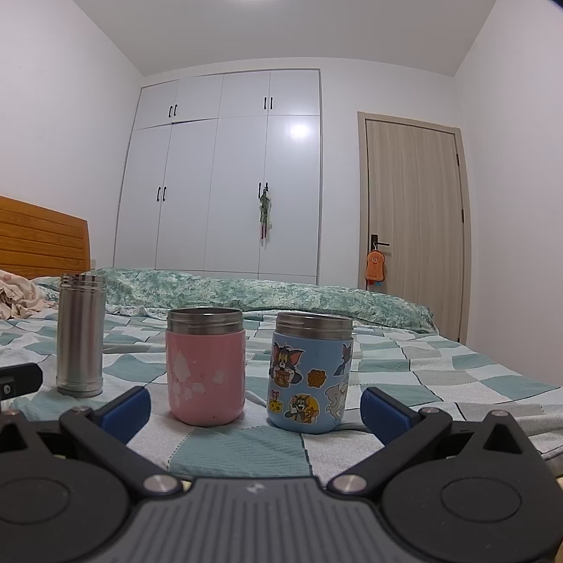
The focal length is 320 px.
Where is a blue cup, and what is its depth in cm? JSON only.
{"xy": [310, 375], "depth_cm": 28.7}
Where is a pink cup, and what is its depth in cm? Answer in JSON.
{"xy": [206, 366], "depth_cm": 29.6}
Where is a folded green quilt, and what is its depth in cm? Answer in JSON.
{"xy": [256, 295], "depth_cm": 122.5}
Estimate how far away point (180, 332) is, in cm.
30.3
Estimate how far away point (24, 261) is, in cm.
148.8
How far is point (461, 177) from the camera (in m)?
2.068
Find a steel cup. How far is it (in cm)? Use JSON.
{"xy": [81, 342], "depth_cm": 34.2}
